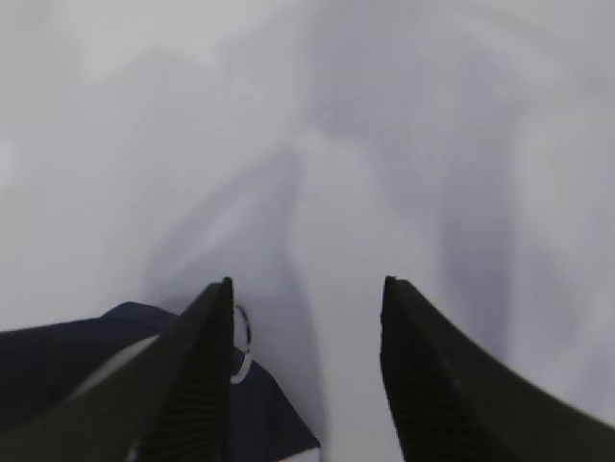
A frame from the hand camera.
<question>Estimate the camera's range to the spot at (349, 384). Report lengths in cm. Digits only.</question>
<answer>25.3</answer>
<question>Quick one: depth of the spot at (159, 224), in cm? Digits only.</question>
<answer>29.1</answer>
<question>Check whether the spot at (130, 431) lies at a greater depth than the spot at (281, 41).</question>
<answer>Nope</answer>
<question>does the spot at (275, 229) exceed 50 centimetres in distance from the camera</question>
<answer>Nope</answer>
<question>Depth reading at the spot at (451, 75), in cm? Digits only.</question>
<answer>27.4</answer>
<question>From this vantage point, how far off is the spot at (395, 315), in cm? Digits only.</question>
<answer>10.4</answer>
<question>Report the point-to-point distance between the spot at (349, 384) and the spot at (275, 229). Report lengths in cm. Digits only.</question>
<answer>9.5</answer>
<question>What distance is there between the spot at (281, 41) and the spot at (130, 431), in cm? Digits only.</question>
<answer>27.5</answer>
